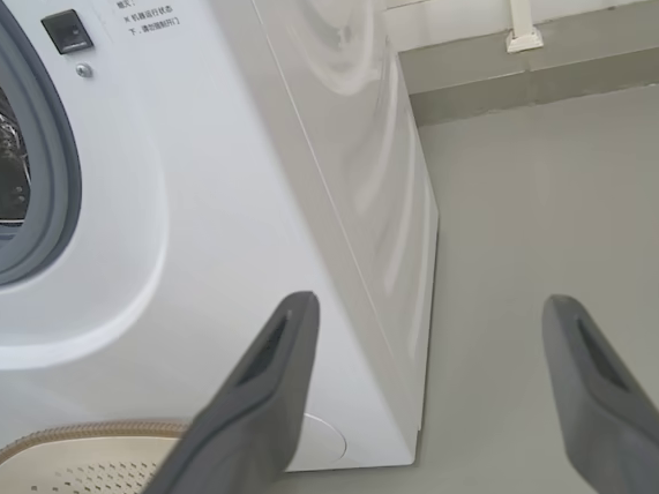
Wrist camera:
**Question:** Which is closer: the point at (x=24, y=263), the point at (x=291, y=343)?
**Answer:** Should be the point at (x=291, y=343).

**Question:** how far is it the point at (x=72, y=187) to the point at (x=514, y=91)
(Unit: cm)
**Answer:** The distance is about 81.7 centimeters.

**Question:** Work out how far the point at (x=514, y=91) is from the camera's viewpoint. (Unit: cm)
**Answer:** It's 100.3 centimeters away.

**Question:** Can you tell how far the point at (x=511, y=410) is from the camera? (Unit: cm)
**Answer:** The point at (x=511, y=410) sits about 56.3 centimeters away.

